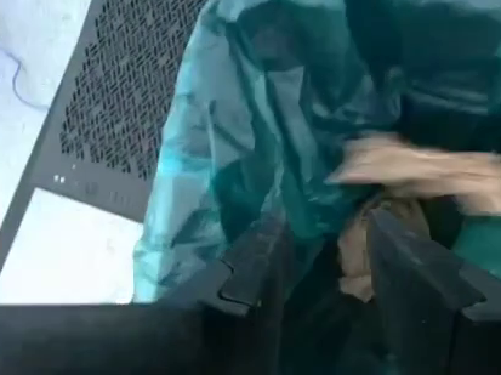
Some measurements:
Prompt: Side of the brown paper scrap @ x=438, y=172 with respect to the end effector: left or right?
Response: For the brown paper scrap @ x=438, y=172, it's right.

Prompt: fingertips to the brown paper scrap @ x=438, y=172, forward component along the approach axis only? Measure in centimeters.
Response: Still 6.6 centimeters.

